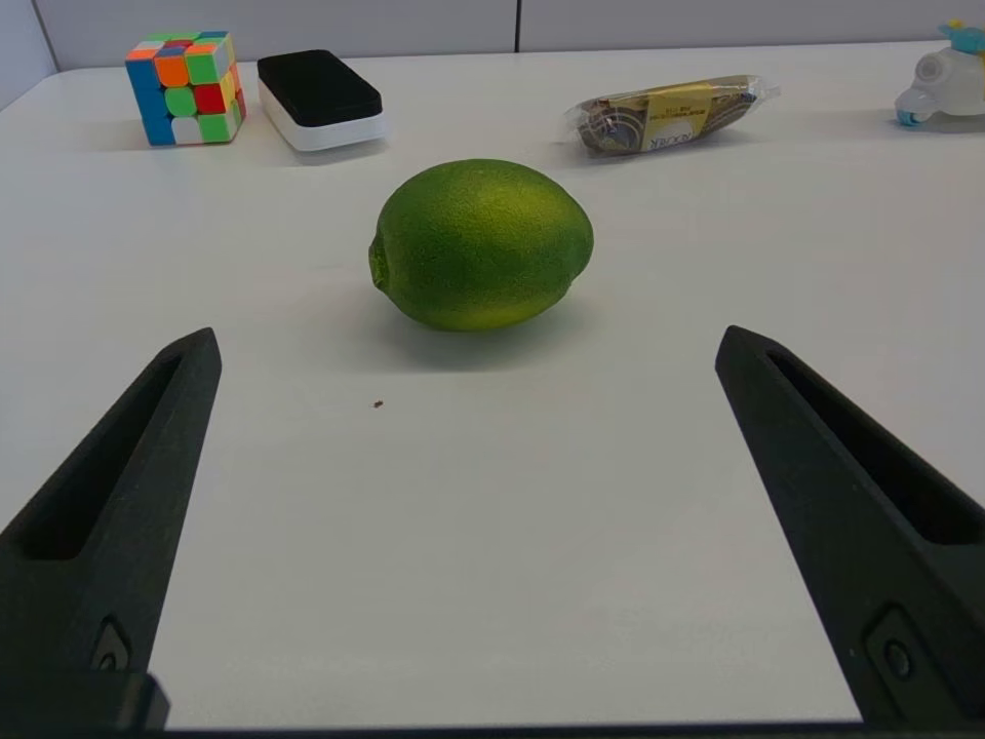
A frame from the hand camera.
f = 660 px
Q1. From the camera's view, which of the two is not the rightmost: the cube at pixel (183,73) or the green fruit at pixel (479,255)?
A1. the cube

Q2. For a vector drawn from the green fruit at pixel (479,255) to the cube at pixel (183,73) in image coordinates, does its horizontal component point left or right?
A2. left

